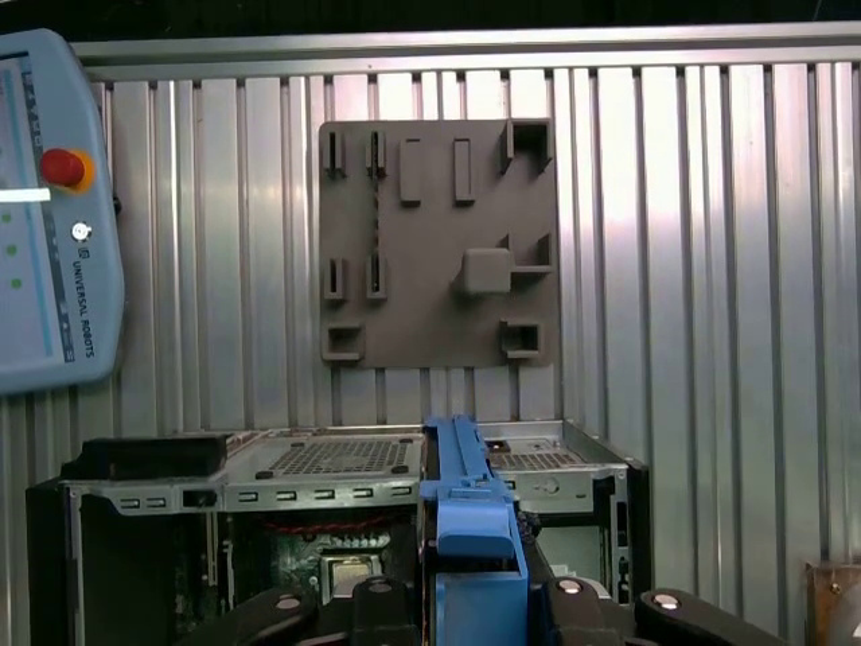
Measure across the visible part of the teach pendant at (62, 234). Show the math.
True span ≈ 28.6 cm
Opposite edges: (62, 39), (62, 385)
Span in pixels = 385 - 39 = 346 px
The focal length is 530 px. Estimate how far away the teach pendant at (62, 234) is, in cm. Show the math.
Distance = focal length · true span / span in pixels = 530 · 28.6 / 346 = 43.8 cm
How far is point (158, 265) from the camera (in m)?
0.473
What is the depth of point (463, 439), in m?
0.203
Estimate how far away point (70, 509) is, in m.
0.308
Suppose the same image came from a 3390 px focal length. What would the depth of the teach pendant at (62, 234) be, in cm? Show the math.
Distance = focal length · true span / span in pixels = 3390 · 28.6 / 346 = 280.2 cm
